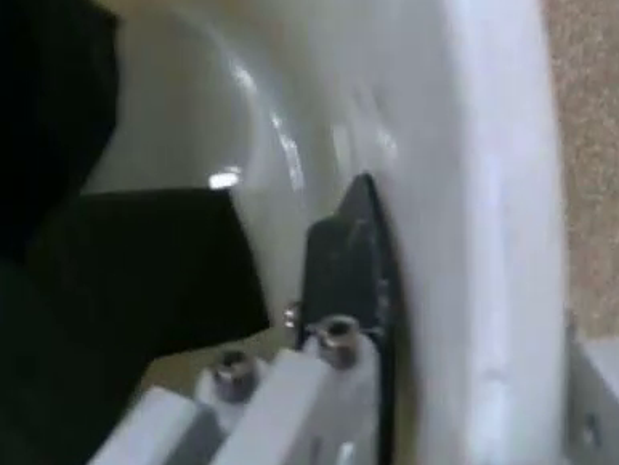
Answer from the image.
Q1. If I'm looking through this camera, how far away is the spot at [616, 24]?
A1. Around 308 mm.

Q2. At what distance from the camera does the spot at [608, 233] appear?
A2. Around 315 mm.

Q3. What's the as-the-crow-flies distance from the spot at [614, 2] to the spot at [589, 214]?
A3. Around 100 mm.

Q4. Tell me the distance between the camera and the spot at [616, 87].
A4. Around 310 mm.

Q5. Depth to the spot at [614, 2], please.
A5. Around 307 mm.

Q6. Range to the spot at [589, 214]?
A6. Around 315 mm.

